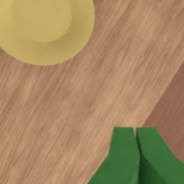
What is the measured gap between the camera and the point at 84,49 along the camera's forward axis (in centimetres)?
35.7

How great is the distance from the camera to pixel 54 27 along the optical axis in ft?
1.092

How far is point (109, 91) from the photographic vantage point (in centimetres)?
39.2

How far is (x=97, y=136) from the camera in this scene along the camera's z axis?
42.5 centimetres

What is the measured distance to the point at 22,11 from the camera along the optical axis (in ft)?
1.047

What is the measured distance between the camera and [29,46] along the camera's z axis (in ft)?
1.096
